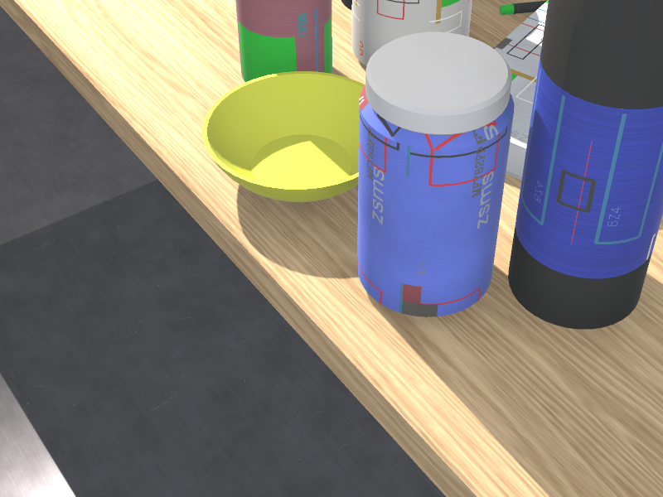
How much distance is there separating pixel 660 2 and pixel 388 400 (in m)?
0.24

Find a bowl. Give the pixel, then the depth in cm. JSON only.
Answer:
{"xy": [288, 135], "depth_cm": 71.4}

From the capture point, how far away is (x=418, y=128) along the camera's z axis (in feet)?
1.66

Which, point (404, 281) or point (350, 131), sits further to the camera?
point (350, 131)

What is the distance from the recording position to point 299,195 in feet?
2.07

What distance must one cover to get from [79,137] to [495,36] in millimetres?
1225

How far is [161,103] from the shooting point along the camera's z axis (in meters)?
0.75

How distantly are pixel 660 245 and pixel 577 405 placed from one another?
0.14m

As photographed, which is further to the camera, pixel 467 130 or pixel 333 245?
pixel 333 245

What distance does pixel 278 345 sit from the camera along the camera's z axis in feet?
5.02

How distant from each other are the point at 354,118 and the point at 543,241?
19.3 cm

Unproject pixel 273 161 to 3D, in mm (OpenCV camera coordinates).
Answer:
(-38, -57, 694)

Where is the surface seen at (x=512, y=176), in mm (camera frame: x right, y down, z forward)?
(117, -46, 687)

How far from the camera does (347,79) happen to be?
2.318 feet

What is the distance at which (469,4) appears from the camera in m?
0.75

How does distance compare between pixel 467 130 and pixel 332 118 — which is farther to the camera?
pixel 332 118

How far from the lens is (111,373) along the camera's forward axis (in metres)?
1.50

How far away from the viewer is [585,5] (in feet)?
1.54
